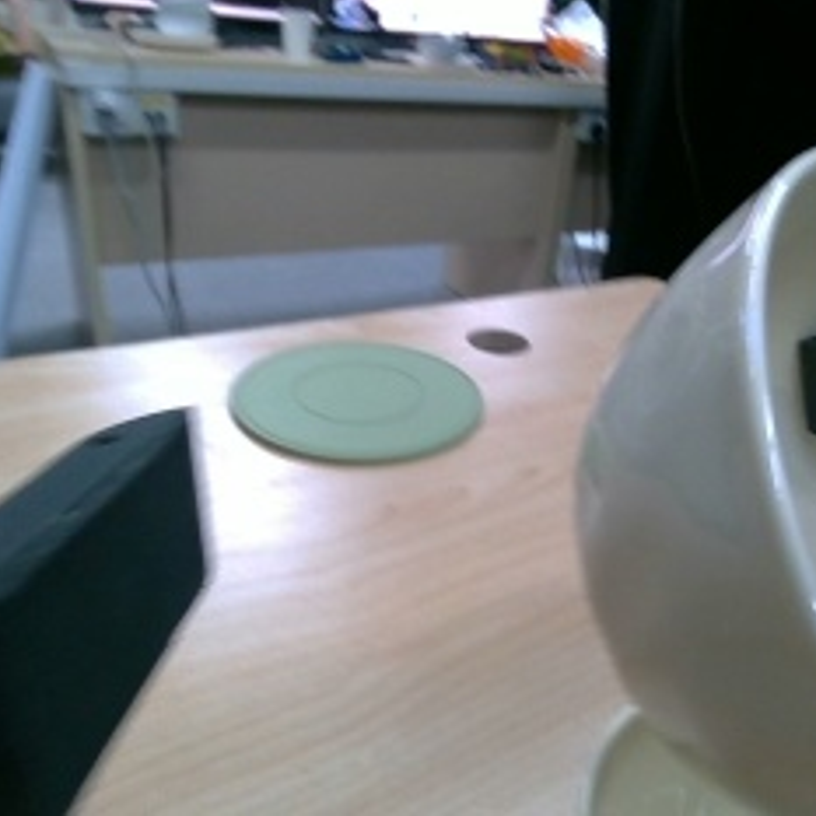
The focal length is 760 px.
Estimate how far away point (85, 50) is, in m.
1.361
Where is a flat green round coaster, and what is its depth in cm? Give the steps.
Location: (355, 400)
Opposite edges: (229, 402), (481, 402)
Size in the image = 481 − 229 = 252 px
Real size ≈ 15.8 cm
Depth = focal length × real size ÷ size in the image = 760 × 15.8 ÷ 252 = 47.7 cm
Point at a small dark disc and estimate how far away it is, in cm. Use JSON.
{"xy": [499, 341], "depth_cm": 60.4}
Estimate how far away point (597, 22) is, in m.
2.022
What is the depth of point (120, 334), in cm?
175.2
